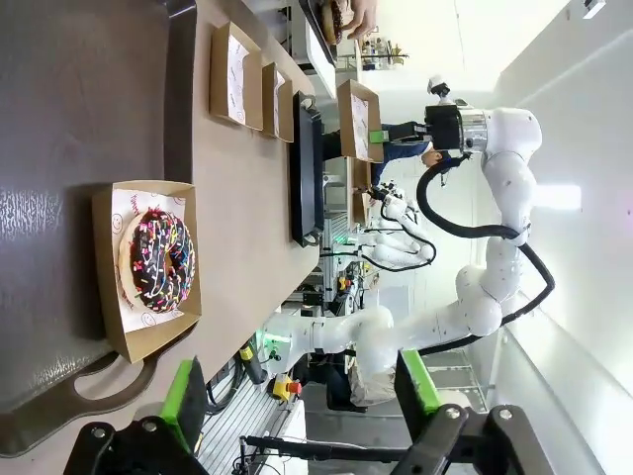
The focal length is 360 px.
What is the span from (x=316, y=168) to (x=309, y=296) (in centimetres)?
183.8

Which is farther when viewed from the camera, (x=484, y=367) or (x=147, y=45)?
(x=484, y=367)

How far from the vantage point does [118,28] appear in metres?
0.262

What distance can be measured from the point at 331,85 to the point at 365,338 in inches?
44.83

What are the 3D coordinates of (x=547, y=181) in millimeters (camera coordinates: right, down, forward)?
(2203, -585, 2794)

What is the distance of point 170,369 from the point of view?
0.369 meters

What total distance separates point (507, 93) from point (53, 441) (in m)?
4.587

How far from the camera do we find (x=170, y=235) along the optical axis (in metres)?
0.308

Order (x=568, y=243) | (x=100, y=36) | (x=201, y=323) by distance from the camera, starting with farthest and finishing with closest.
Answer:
(x=568, y=243)
(x=201, y=323)
(x=100, y=36)

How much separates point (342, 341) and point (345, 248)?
1.780 metres

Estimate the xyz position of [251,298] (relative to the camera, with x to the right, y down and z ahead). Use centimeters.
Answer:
(-10.4, 9.6, 62.8)

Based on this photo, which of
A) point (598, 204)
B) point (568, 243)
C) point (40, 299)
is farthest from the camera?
point (568, 243)

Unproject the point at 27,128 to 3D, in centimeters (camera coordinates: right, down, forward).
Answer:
(-19.7, -8.1, 18.4)

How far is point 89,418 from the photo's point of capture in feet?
0.750

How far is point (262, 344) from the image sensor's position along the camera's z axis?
1.024 m

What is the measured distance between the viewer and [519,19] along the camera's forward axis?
292.2cm

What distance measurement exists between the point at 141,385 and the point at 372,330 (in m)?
0.830

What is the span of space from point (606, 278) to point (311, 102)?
7.592 ft

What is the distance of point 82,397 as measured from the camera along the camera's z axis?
227 mm

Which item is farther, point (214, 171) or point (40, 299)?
point (214, 171)

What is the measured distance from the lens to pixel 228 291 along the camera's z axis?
0.538m

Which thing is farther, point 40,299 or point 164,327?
point 164,327

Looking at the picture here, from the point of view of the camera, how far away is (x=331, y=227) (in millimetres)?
2726
